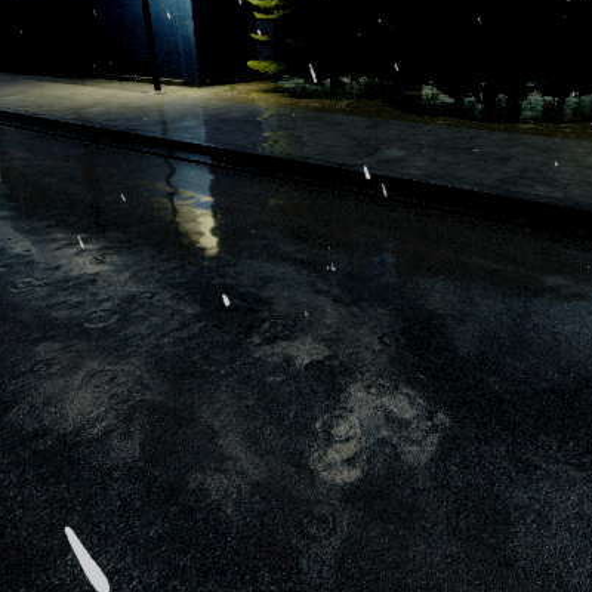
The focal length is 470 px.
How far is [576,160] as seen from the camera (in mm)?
8650

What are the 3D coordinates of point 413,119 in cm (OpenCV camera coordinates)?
(354, -528, 1378)

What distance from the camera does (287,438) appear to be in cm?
316

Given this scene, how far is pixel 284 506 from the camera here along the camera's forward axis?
2721 millimetres

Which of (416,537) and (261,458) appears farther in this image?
(261,458)

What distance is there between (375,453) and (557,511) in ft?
3.53

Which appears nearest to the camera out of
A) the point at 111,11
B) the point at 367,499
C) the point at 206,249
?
the point at 367,499

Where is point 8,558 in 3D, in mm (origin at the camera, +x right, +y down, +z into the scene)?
(-1445, 1327, 2544)

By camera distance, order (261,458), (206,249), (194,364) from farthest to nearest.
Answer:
(206,249) → (194,364) → (261,458)

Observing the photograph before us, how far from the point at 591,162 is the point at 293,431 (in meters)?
8.48

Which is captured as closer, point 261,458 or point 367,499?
point 367,499

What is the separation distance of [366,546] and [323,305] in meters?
2.49

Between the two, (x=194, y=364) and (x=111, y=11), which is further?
(x=111, y=11)

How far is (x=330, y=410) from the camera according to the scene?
338cm

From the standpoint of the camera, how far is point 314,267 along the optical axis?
5.41 meters

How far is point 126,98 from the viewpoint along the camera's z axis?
16435mm

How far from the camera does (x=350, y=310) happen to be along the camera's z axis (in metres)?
4.57

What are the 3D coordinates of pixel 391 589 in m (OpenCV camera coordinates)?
(0.47, 1.42, 2.29)

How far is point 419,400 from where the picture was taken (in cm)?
344

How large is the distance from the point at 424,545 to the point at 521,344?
7.19 feet

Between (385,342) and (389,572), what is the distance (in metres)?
1.99

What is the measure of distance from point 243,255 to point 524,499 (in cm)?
398

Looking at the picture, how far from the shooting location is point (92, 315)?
4589mm
